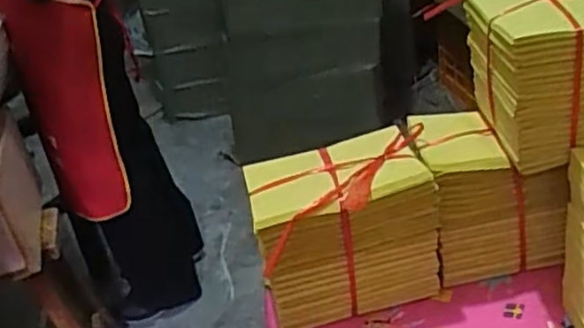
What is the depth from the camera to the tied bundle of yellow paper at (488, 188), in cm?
69.4
